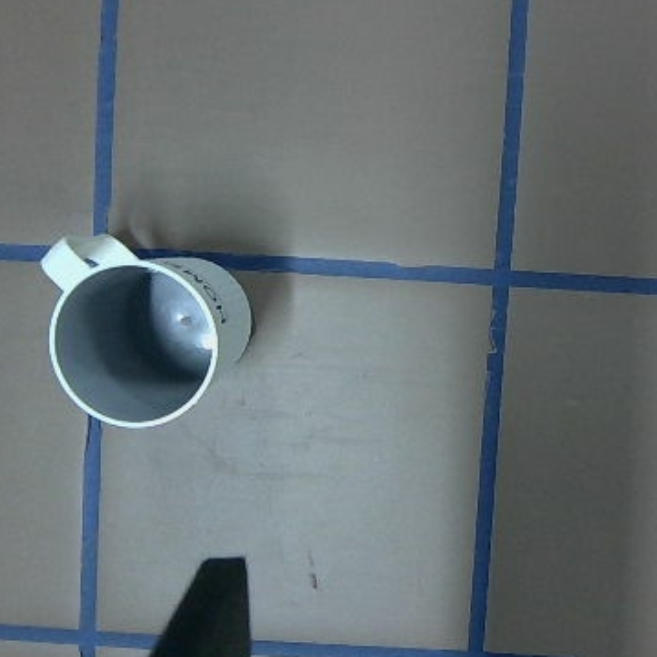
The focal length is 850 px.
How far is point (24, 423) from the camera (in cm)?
52.3
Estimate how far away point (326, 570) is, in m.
0.53
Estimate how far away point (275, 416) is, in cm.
52.3
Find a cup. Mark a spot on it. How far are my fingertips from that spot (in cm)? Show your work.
Where the fingertips would meet: at (500, 578), depth ≈ 16.0 cm
Cup: at (143, 333), depth ≈ 51.9 cm
Ahead = object depth − fingertip depth = 51.9 − 16.0 = 35.9 cm
Right of the fingertips ≈ -19.1 cm
Down from the fingertips ≈ -2.1 cm
Straight-line distance = √(ahead² + right² + down²) = √(35.9² + (-19.1)² + (-2.1)²) = 40.7 cm
